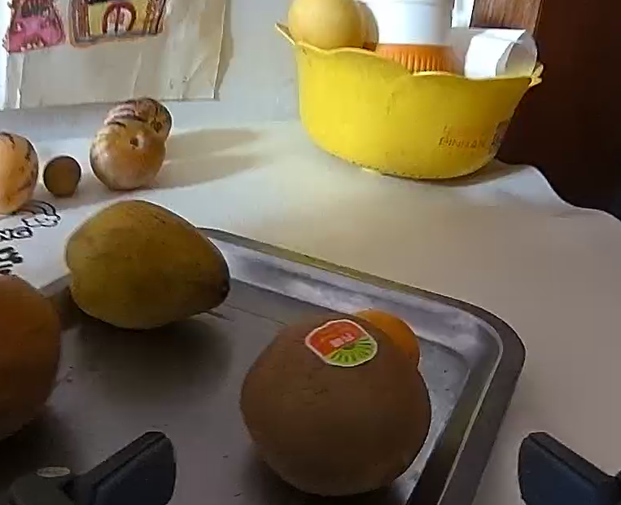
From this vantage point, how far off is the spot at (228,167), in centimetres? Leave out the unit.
45.1

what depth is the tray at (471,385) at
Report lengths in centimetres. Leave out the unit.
23.4

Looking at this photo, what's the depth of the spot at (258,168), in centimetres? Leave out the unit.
45.3

